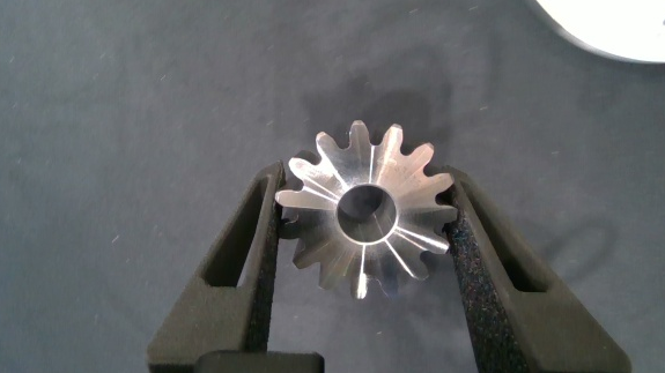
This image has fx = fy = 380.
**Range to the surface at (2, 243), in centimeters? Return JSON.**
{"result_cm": 18.5}

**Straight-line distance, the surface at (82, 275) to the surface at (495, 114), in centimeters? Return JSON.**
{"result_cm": 21.0}

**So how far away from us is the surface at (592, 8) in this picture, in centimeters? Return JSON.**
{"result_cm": 14.0}

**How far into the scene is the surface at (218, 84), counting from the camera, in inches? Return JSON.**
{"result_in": 6.3}

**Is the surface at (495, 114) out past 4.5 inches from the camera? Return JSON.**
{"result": true}

